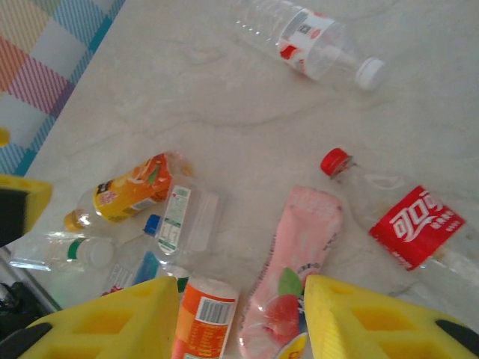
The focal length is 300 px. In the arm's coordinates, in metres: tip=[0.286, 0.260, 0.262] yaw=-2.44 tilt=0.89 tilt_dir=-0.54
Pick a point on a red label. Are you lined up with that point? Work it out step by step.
Red label: pixel (420, 224)
Spot straight below the gripper: (328, 291)
Gap right in the picture ≈ 0.087 m
Gap up in the picture ≈ 0.051 m
Picture right, in the arm's axes = (cos(yaw), sin(yaw)) = (cos(-2.44), sin(-2.44)) = (-0.764, -0.645)
Picture up, in the arm's axes = (-sin(yaw), cos(yaw)) = (0.645, -0.764)
Move = gap right × picture right + gap up × picture up = 0.087 × (-0.764, -0.645) + 0.051 × (0.645, -0.764) = (-0.034, -0.095) m
New position = tip + move = (0.286, 0.260) + (-0.034, -0.095) = (0.252, 0.165) m
Distance to move = √((-0.034)² + (-0.095)²) = 0.101 m
Lined up (within 0.02 m)? 0.101 ≥ 0.02, so no
